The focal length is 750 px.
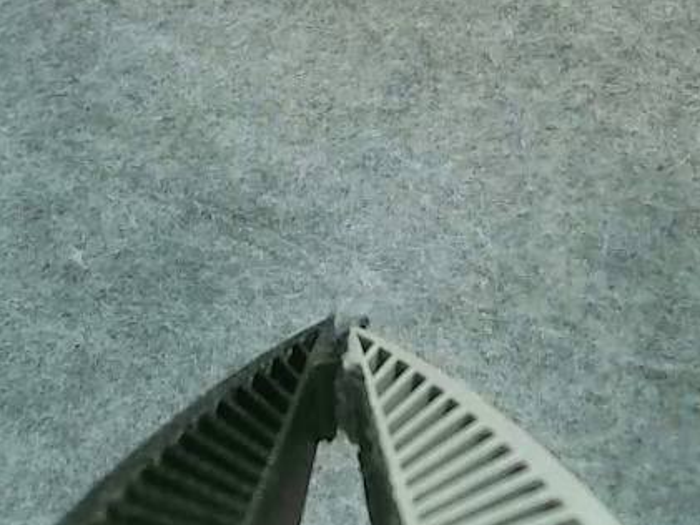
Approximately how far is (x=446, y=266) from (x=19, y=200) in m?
0.134

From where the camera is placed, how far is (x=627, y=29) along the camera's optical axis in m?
0.257

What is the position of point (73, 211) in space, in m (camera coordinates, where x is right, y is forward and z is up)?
(-0.085, 0.233, 0.016)

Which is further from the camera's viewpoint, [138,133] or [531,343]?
[138,133]

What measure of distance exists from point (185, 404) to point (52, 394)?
37 mm

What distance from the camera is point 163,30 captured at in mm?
260

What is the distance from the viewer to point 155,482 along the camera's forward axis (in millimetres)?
90

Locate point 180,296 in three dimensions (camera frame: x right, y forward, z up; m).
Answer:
(-0.050, 0.222, -0.010)

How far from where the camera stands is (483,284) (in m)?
0.221

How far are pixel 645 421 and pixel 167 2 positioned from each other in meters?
0.208

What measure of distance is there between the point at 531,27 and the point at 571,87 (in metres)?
0.028

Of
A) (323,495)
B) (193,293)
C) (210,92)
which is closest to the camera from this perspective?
(323,495)

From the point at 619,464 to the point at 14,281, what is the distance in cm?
17.9

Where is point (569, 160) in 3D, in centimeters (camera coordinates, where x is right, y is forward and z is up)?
(7.0, 23.7, 3.3)

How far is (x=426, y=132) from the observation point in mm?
242

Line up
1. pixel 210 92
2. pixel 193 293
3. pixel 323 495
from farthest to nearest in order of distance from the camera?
pixel 210 92 > pixel 193 293 > pixel 323 495

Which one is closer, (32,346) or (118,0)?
(32,346)

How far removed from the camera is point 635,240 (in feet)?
0.742

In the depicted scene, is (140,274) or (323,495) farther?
(140,274)

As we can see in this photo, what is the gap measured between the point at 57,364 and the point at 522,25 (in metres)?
0.186

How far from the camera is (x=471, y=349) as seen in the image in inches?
8.42

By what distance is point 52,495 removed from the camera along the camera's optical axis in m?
0.201

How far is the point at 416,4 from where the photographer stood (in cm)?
26.3
